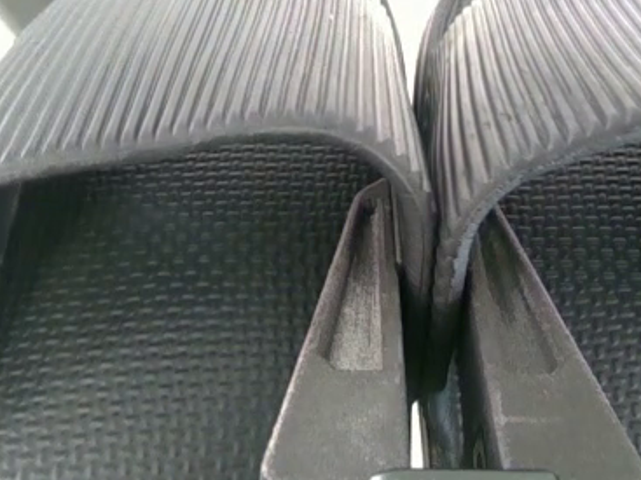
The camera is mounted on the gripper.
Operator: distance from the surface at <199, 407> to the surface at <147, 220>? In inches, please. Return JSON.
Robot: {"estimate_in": 1.8}
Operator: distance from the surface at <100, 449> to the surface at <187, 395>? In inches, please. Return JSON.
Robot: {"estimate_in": 0.8}
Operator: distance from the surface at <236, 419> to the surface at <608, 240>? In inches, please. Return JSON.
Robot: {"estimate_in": 3.6}
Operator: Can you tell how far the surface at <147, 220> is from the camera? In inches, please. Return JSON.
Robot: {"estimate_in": 5.5}
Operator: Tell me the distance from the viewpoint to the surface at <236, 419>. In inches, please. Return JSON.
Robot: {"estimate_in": 4.7}
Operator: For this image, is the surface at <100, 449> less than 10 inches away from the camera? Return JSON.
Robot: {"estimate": true}
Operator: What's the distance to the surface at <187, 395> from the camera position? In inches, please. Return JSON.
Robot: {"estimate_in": 4.9}
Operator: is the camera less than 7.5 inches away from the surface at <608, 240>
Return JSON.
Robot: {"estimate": true}
